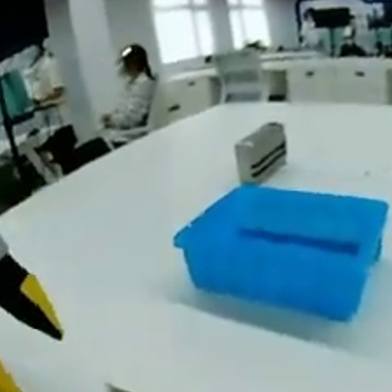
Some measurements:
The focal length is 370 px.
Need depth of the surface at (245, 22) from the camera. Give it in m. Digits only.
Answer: 6.18
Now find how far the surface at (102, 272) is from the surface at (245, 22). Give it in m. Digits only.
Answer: 6.69
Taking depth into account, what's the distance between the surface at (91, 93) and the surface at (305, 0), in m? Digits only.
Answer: 3.98
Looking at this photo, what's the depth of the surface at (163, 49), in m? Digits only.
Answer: 5.52
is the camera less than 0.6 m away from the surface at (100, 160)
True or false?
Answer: false
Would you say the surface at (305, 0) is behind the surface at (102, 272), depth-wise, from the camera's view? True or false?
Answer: true
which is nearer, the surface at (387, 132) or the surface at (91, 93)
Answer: surface at (387, 132)
